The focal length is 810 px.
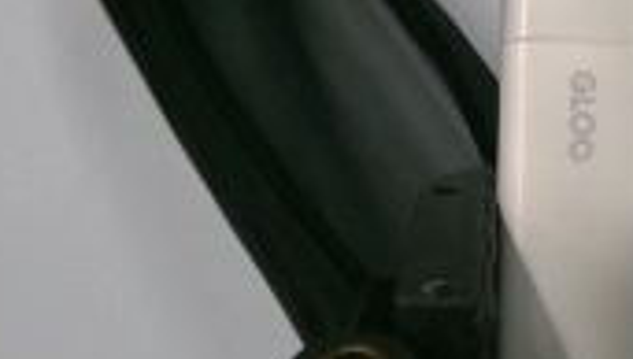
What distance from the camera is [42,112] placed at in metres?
0.266

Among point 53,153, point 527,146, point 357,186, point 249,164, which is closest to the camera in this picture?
point 527,146

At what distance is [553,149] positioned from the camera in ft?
0.292

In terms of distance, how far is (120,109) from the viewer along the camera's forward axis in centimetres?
26.0

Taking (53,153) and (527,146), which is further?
(53,153)

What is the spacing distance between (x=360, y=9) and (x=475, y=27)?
36 millimetres

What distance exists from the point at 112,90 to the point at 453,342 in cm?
20.8

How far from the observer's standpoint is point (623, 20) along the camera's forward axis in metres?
0.089

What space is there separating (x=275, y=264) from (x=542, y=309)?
0.099m

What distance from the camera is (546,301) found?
87 millimetres

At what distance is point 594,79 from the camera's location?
0.089 metres

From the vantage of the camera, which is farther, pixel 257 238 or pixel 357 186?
pixel 357 186

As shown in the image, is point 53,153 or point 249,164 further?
point 53,153

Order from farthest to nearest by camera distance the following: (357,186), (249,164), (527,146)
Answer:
(357,186) → (249,164) → (527,146)

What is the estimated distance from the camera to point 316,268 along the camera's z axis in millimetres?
174

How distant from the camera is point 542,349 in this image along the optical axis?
86mm

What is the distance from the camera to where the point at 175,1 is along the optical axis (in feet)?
0.618

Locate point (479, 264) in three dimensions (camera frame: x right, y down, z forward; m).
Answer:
(0.016, 0.008, 0.078)

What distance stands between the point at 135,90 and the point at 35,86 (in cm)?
3.1

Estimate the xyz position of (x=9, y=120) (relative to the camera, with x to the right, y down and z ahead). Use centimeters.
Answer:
(-9.0, -1.8, 26.8)

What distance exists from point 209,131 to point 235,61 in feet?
0.256

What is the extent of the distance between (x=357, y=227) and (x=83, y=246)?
3.13 inches

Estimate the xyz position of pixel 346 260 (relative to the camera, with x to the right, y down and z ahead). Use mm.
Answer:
(7, 17, 174)
